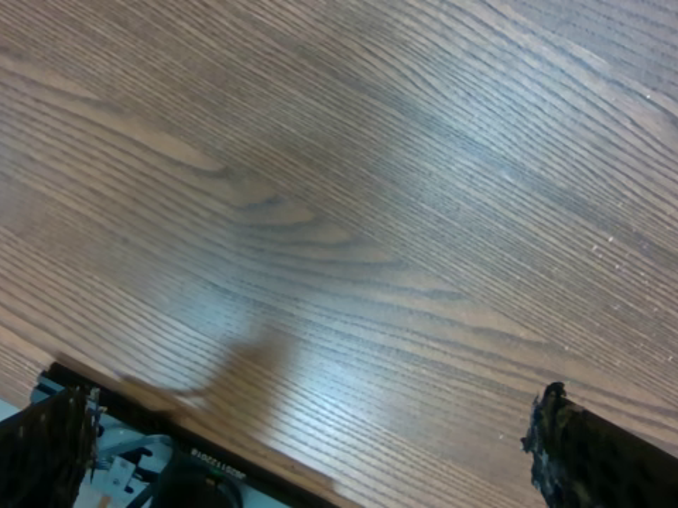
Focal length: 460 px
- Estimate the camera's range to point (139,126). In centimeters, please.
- 29.9 cm
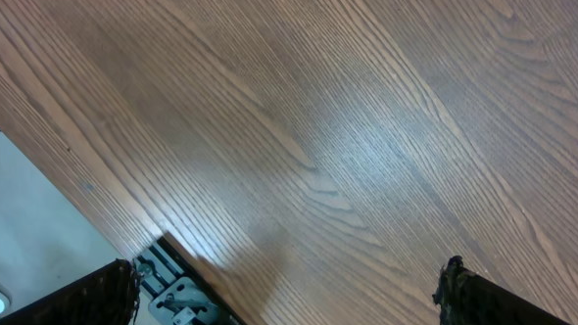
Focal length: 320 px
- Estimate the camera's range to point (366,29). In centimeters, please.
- 36.4 cm
